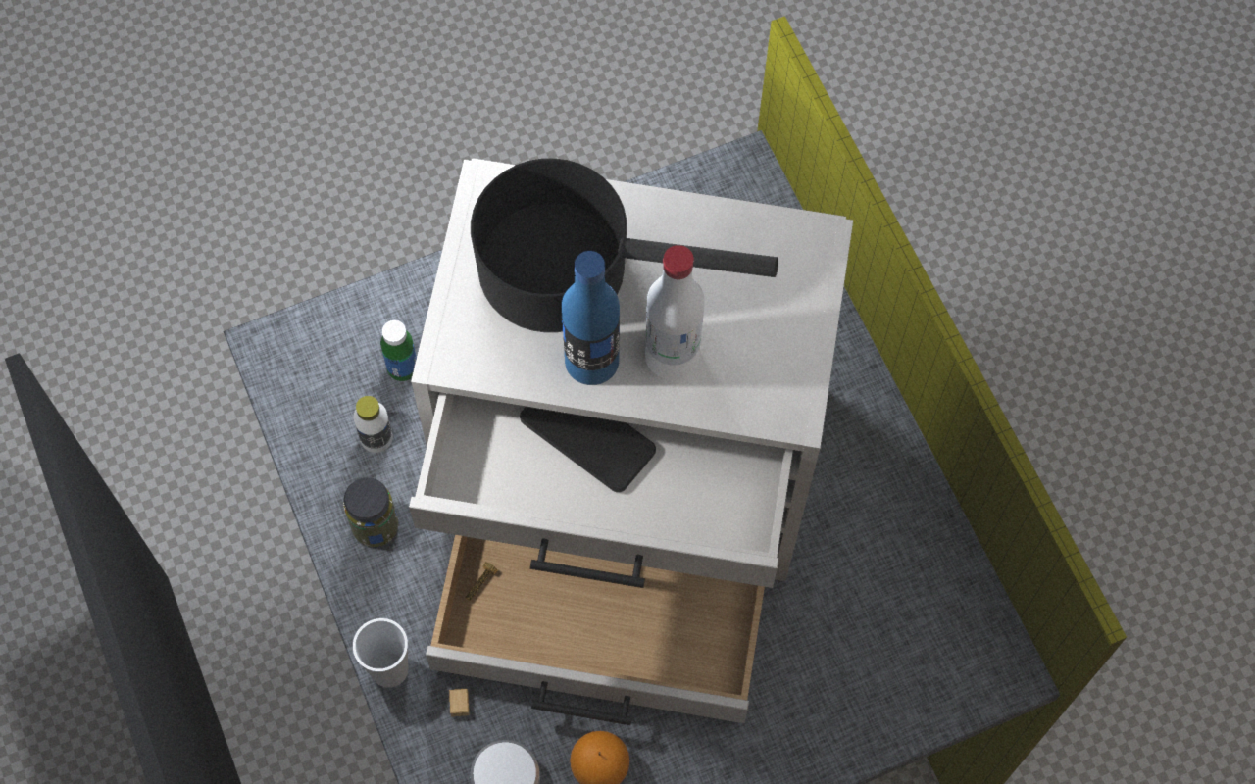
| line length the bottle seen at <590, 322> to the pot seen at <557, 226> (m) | 0.24 |
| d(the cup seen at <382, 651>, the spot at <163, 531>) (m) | 1.06 |
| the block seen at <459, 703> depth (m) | 2.47 |
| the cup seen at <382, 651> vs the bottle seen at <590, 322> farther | cup |
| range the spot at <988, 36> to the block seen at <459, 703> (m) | 1.98 |
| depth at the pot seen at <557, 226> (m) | 2.23 |
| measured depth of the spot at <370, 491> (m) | 2.49 |
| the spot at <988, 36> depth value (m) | 3.84 |
